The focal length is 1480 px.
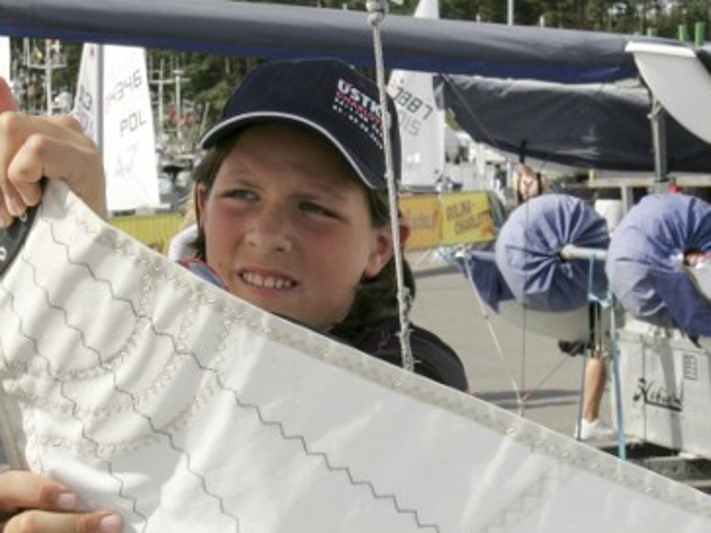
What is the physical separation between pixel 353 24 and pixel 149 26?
1.04 m

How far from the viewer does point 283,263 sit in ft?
5.77

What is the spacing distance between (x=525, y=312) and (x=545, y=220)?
0.76 meters

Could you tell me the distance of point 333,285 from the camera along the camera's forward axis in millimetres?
1793

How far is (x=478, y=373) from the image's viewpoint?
13472 mm

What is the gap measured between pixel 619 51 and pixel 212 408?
7.15m

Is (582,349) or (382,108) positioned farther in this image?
(582,349)

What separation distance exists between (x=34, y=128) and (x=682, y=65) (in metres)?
6.90

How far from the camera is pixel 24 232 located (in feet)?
3.95

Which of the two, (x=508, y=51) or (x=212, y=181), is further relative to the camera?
(x=508, y=51)

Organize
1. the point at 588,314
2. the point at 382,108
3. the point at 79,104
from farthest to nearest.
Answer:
the point at 79,104
the point at 588,314
the point at 382,108

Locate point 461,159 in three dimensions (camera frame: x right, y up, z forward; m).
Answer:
(3.33, 3.38, 46.76)

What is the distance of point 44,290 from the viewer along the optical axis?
1199mm

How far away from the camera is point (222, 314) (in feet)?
3.78

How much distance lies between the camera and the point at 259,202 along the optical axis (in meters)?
1.79

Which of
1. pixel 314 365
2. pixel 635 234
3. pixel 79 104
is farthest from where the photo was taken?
pixel 79 104

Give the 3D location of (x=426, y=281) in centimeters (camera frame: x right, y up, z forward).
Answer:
(107, -22, 2249)

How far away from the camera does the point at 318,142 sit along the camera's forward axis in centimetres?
178

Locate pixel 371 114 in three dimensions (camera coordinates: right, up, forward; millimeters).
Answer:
(19, 185, 1800)

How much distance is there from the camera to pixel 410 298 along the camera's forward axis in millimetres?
1892

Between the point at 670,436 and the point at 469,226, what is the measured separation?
54.7 ft

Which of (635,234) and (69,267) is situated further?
(635,234)

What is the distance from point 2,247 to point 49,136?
0.10 m
